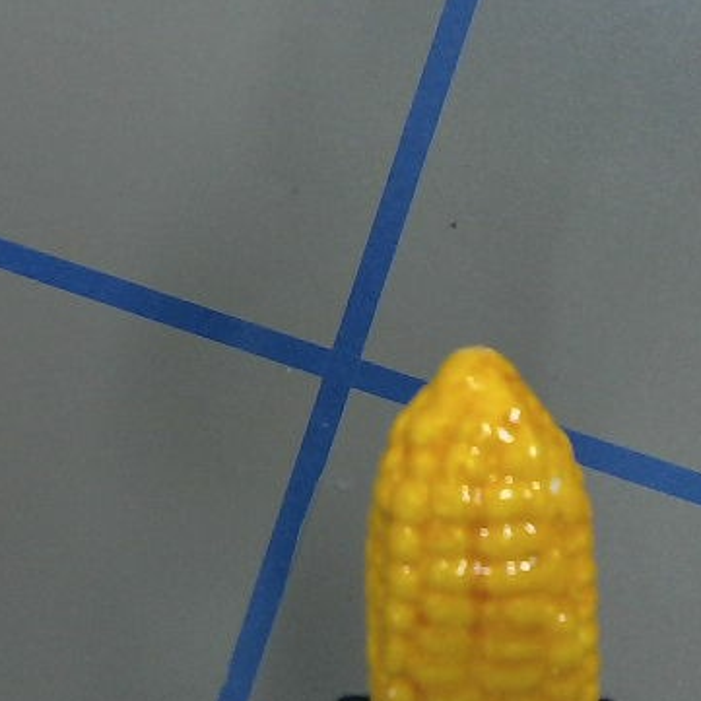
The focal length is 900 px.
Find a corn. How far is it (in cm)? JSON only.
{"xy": [480, 542], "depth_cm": 12.6}
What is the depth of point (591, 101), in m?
0.295
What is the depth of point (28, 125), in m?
0.312
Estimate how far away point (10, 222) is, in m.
0.314
